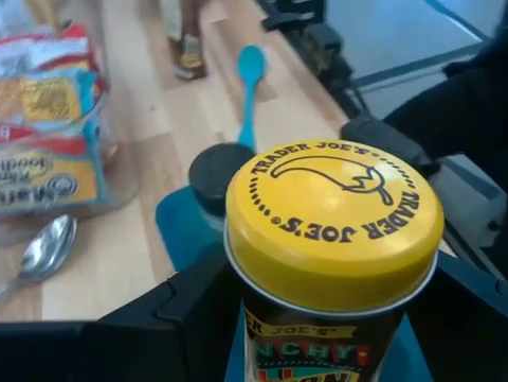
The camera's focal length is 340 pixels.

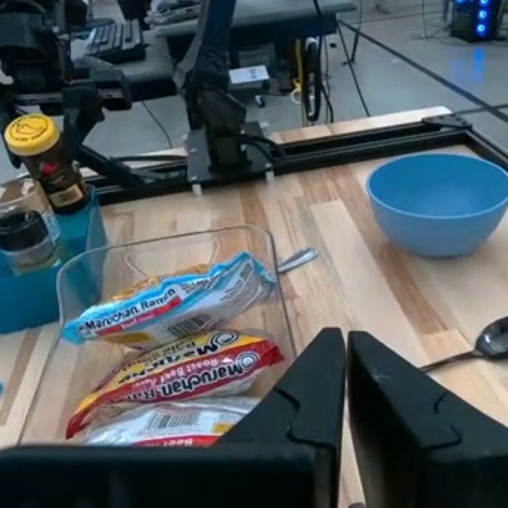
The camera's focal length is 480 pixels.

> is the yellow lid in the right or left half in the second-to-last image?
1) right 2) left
1)
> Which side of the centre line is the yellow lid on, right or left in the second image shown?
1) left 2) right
1)
